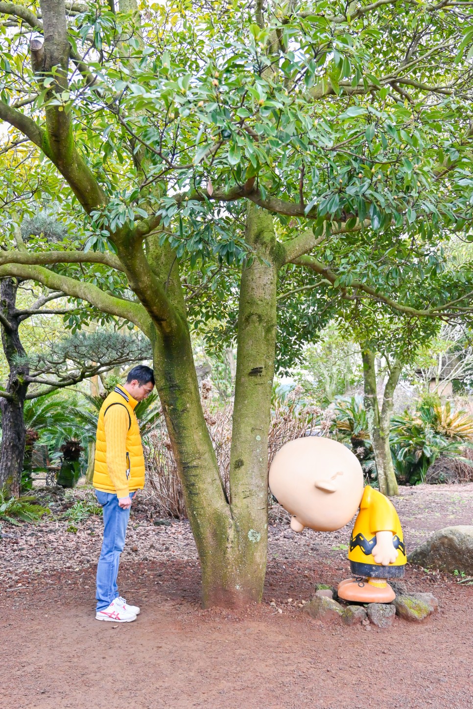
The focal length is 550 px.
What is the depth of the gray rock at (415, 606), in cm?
369.9
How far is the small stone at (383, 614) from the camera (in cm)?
359.4
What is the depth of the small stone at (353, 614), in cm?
359.4
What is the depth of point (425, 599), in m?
3.842
